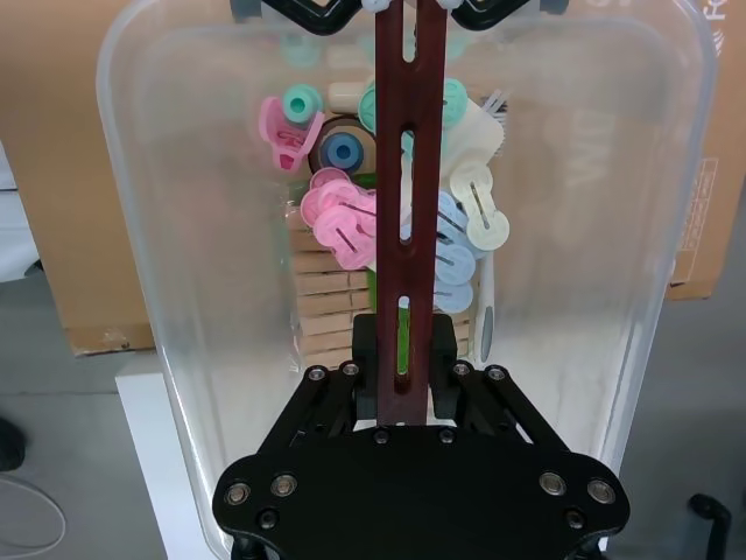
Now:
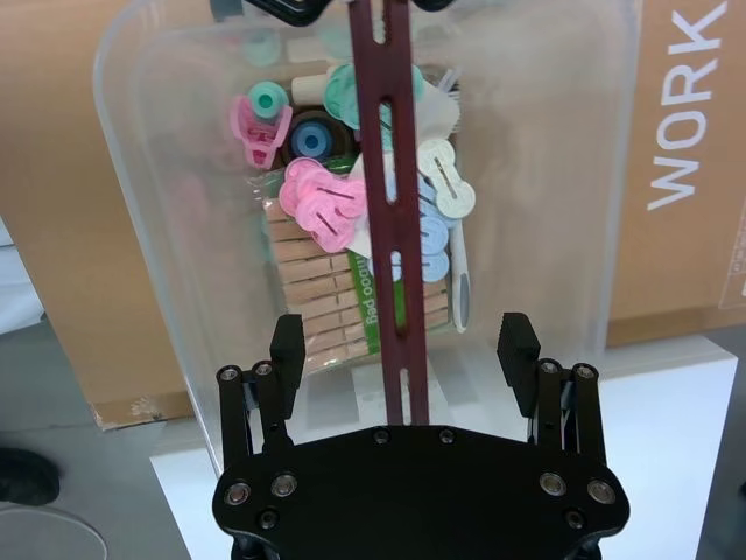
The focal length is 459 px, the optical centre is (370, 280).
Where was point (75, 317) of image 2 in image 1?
[60, 245]
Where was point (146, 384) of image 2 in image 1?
[118, 313]
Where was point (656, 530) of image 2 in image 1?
hidden
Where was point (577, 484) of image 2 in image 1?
on the gripper
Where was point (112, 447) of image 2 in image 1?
[81, 418]
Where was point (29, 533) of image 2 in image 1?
out of view
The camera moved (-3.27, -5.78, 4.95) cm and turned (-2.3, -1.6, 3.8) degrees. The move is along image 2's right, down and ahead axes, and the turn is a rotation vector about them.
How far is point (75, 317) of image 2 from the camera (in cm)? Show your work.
In image 1: (60, 245)
Lens distortion: small
Without the rotation = (60, 245) rotated by (2.3, 1.6, -3.8) degrees = (75, 247)
Parallax in y = 247 - 317 = -70 px
Pixels from centre = 247 - 280 = -33 px
Depth = (focal length · move down - pixels from centre · move ahead) / parallax = (459 · (-5.78) - (-33) · 4.95) / (-70) = (-2653.02 - (-163.35)) / (-70) = -2489.67 / (-70) = 35.6 cm
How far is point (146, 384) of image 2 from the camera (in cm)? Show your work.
In image 1: (118, 313)
Lens distortion: small
Without the rotation = (118, 313) rotated by (2.3, 1.6, -3.8) degrees = (137, 310)
Parallax in y = 310 - 384 = -74 px
Pixels from centre = 310 - 280 = 30 px
Depth = (focal length · move down - pixels from centre · move ahead) / parallax = (459 · (-5.78) - 30 · 4.95) / (-74) = (-2653.02 - 148.5) / (-74) = -2801.52 / (-74) = 37.9 cm
